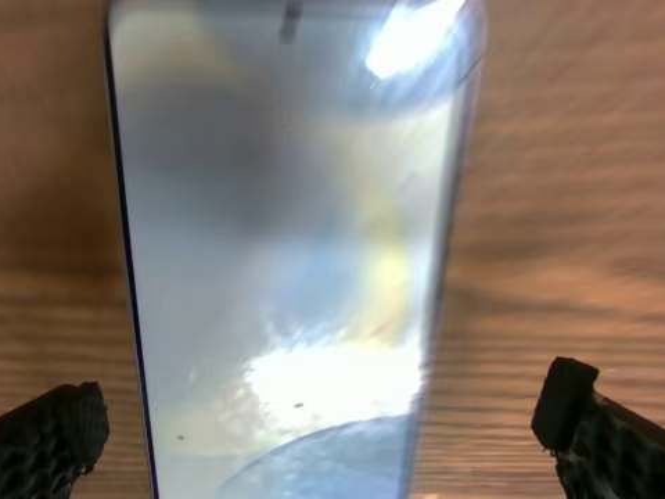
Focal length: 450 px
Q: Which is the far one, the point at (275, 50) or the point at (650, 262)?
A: point at (650, 262)
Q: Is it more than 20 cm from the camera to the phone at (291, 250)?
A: No.
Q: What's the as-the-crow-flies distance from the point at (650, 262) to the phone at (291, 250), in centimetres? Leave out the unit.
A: 9.7
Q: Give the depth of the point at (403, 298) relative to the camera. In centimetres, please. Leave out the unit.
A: 11.4
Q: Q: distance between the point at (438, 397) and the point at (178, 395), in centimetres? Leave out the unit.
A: 7.5
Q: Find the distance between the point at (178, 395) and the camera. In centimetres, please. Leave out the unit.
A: 11.9
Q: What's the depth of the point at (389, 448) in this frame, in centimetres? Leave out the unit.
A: 13.4
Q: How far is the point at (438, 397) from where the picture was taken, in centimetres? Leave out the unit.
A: 13.5
